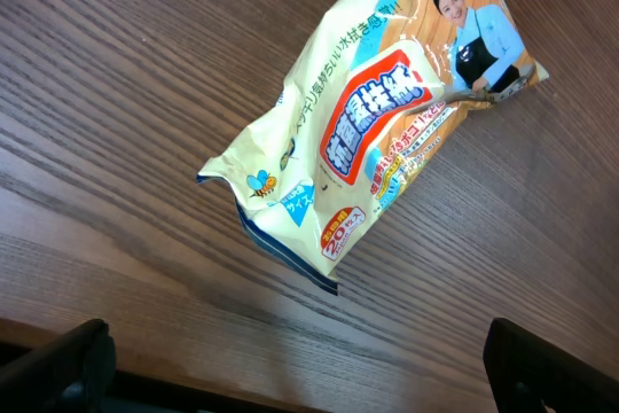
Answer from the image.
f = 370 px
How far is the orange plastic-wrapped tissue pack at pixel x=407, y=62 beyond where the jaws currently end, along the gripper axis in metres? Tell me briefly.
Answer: 0.151 metres or so.
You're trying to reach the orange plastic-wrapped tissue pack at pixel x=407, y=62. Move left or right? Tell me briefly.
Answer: Right, judging by the image.
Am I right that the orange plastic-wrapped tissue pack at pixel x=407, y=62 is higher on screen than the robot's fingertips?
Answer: Yes.
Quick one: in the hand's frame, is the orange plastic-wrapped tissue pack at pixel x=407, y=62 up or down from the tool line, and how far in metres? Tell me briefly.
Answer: That's 0.054 metres up, gripper frame.
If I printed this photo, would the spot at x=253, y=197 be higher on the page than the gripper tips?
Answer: Yes.
